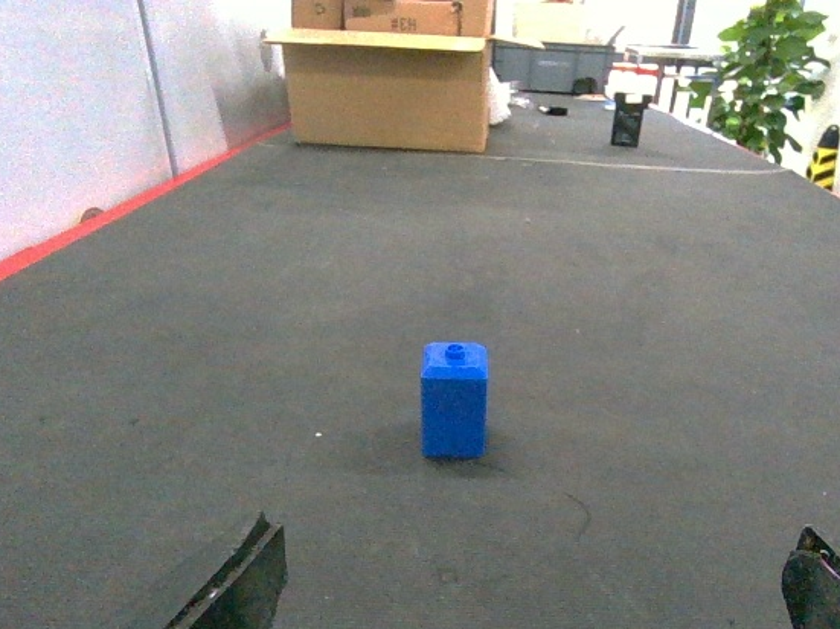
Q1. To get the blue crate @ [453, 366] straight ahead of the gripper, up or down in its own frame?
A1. down

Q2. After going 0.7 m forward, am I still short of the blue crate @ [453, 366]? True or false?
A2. false

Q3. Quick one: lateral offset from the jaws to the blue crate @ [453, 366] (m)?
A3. left by 0.031

